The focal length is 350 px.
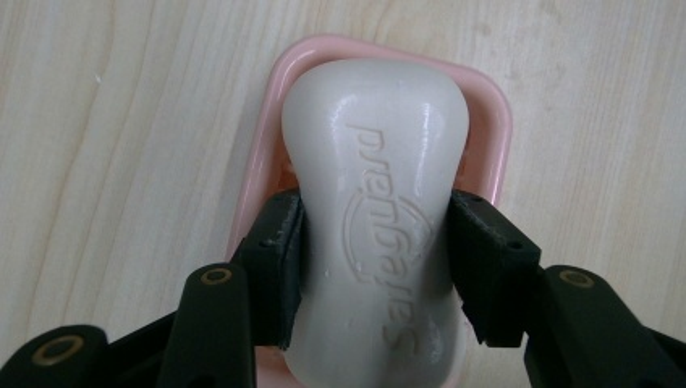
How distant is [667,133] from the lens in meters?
0.156

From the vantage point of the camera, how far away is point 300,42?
0.385 ft

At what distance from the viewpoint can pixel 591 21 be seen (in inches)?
6.09

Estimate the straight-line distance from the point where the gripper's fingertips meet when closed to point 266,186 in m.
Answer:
0.037

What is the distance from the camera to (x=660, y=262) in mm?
156

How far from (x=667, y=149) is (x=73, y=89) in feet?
0.841

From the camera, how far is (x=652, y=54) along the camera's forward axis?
0.156m

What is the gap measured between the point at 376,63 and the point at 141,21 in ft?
0.382

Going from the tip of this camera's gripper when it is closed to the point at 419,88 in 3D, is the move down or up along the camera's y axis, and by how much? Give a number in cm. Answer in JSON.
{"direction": "up", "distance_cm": 3.1}

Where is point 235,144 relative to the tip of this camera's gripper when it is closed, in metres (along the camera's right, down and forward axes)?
(-0.054, -0.028, 0.032)

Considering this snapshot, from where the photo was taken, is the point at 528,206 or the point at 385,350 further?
the point at 528,206

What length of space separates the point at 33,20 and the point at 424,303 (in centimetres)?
18.2

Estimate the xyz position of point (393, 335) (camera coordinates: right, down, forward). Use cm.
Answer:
(1.1, 3.0, 7.4)

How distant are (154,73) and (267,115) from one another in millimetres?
64

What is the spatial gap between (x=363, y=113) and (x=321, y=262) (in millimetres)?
34

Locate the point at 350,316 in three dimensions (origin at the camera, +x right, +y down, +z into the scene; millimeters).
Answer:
(1, 26, 74)

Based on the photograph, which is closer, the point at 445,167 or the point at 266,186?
the point at 445,167

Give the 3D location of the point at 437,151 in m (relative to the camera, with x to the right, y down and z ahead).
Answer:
(0.021, -0.010, 0.078)

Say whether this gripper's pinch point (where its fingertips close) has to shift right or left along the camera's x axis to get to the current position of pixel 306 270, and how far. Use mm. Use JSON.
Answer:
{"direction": "left", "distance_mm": 18}

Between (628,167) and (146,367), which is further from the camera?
(628,167)

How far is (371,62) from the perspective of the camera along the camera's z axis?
83 millimetres

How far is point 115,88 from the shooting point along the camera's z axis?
5.62 inches

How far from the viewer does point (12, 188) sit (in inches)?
5.54

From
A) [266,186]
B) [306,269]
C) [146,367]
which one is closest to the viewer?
[146,367]

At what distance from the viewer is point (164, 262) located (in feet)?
0.472

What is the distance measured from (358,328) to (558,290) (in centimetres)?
3.9

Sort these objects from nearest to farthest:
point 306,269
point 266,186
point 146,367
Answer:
point 146,367
point 306,269
point 266,186
